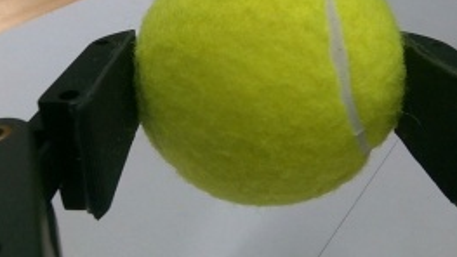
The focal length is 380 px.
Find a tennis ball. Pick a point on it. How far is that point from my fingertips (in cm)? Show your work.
Where the fingertips would meet: pixel (256, 74), depth ≈ 10.8 cm
Tennis ball: pixel (268, 54), depth ≈ 7.9 cm
Ahead = object depth - fingertip depth = 7.9 - 10.8 = -2.9 cm
Right of the fingertips ≈ 0.1 cm
Down from the fingertips ≈ -0.3 cm
Straight-line distance = √(ahead² + right² + down²) = √((-2.9)² + 0.1² + (-0.3)²) = 2.9 cm
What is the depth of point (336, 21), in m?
0.081
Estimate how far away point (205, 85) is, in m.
0.083
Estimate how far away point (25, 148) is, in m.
0.068
